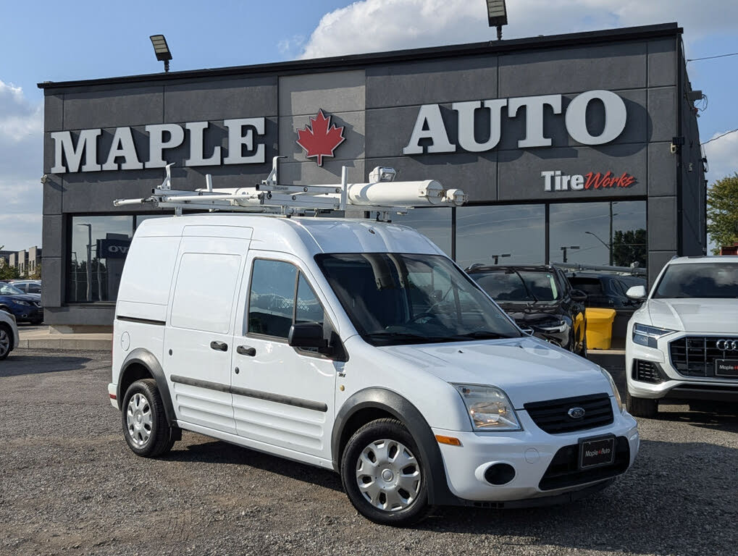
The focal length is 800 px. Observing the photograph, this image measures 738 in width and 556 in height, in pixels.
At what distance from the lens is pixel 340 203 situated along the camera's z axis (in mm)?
7191

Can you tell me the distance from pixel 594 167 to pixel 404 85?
14.0 feet

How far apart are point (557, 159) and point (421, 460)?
12003 mm

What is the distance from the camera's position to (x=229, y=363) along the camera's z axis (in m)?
5.90

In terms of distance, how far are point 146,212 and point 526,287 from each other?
431 inches

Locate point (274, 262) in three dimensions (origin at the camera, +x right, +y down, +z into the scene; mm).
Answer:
(-684, -112, 5793)

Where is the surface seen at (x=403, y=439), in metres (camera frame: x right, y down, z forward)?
(0.20, 0.95, 4.72)

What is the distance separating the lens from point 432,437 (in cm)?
455

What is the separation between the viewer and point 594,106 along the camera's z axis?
1538 cm

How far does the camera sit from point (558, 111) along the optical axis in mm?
15523

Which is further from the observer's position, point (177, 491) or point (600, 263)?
point (600, 263)

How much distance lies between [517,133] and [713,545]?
40.0ft

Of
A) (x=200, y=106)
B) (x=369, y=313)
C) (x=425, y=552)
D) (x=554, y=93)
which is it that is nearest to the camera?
(x=425, y=552)

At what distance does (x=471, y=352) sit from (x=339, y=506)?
1366 millimetres

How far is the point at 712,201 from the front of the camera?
57219mm

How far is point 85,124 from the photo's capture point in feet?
63.7

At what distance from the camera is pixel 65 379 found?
39.3 ft

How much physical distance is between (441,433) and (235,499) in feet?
5.80

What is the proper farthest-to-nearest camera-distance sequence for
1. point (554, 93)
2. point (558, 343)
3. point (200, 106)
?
1. point (200, 106)
2. point (554, 93)
3. point (558, 343)

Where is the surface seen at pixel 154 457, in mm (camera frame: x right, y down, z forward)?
(-1792, 1504, 6715)

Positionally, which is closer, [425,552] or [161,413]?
[425,552]

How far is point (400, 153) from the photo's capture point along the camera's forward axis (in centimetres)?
1681

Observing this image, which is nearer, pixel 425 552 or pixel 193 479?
pixel 425 552
